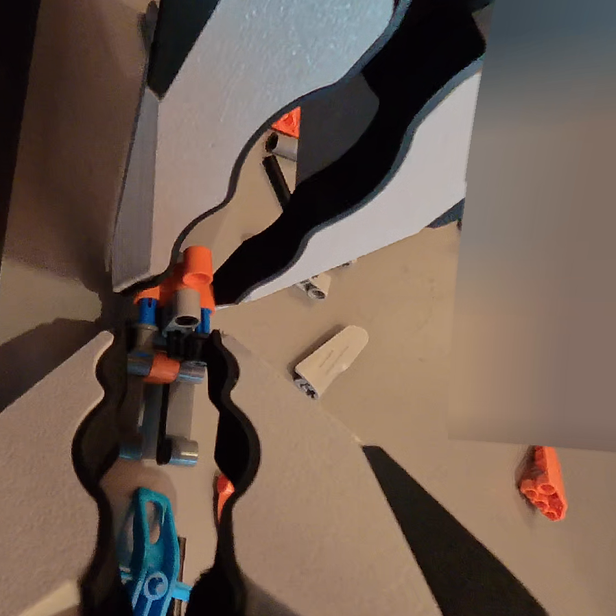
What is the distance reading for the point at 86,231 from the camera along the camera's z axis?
0.521 ft

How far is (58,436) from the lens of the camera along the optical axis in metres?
0.08

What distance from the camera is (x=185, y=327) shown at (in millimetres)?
145

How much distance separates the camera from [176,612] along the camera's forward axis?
0.15 m

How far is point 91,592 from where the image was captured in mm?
60

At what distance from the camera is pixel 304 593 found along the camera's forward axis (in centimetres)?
6.7

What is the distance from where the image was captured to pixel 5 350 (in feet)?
0.44
